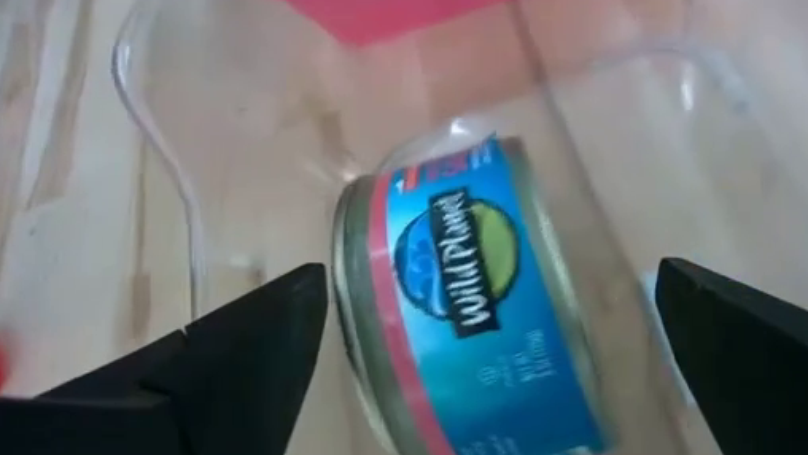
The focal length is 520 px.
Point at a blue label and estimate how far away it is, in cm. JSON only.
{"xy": [506, 396], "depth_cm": 10.2}
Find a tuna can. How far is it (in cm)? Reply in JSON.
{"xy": [466, 338], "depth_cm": 10.4}
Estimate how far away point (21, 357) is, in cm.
25.5
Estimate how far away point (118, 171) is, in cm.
27.8
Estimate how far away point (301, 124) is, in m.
0.243
